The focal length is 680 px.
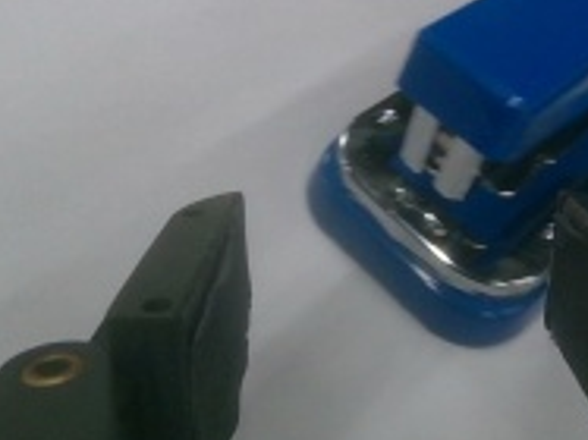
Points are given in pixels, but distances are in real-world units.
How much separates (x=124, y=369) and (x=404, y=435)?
7.3 cm

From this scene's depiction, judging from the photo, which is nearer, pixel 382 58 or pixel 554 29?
pixel 554 29

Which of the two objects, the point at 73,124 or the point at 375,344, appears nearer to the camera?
the point at 375,344

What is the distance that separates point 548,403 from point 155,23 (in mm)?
137

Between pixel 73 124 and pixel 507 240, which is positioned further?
pixel 73 124

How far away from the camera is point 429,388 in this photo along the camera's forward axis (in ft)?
0.44

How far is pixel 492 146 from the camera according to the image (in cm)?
11.1

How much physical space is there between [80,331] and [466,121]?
0.271ft

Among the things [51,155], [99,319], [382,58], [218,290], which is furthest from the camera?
[382,58]

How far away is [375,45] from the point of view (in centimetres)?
19.1

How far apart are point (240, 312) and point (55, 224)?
70 millimetres

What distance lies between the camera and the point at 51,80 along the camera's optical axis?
17.2 cm

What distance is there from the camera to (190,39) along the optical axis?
0.18 metres

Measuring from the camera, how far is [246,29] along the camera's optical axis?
19.0 cm

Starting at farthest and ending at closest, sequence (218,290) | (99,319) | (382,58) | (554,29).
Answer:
1. (382,58)
2. (99,319)
3. (554,29)
4. (218,290)

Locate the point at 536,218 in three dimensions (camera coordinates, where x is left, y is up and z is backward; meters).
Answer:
(-0.051, 0.000, -0.140)

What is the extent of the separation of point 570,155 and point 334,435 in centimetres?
7.8

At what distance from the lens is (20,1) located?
0.613 ft

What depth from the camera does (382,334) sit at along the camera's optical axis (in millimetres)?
140

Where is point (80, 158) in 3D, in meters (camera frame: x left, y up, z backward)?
(0.049, 0.014, -0.159)

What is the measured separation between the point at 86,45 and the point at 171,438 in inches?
5.25

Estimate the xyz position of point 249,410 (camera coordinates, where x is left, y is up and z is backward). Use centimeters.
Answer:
(0.8, -3.5, -12.9)

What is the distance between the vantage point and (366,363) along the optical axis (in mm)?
136
